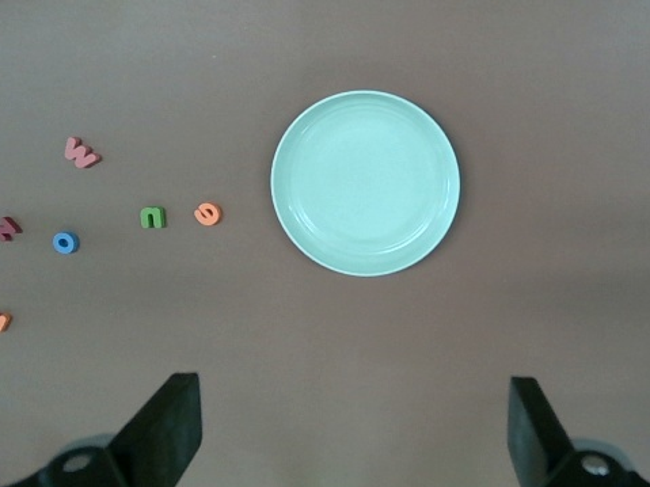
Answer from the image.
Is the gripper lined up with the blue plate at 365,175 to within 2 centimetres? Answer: no
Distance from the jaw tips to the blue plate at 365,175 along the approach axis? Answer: ~0.413 metres
